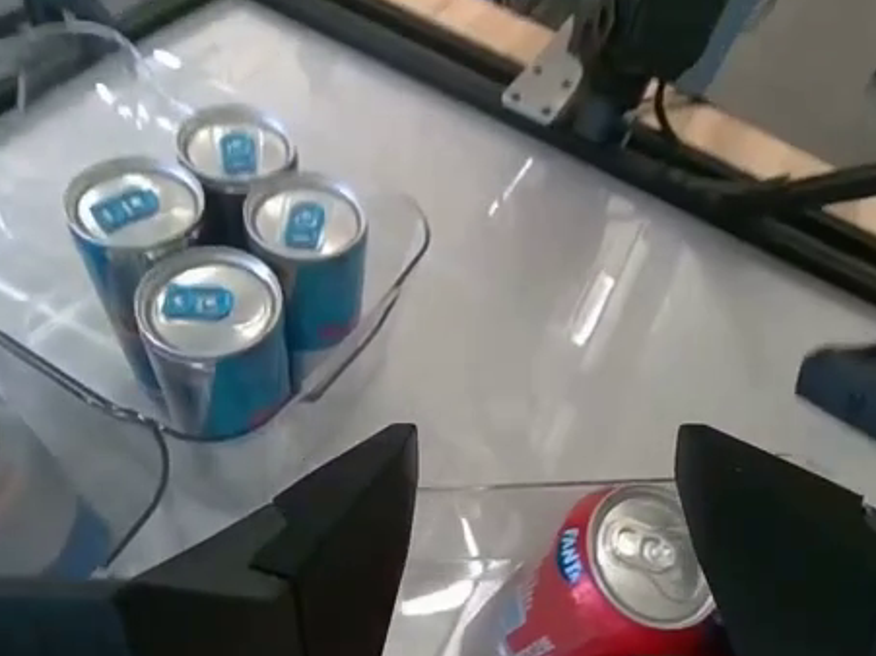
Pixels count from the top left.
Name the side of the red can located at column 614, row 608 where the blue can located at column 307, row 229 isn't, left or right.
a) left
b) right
b
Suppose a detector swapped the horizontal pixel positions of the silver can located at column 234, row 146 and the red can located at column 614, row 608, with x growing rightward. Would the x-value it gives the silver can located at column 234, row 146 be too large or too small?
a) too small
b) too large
b
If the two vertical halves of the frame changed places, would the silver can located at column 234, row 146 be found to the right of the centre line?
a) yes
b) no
a
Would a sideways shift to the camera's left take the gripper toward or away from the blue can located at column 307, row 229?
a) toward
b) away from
a
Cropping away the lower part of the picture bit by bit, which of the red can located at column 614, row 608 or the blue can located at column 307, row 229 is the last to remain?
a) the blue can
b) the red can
a
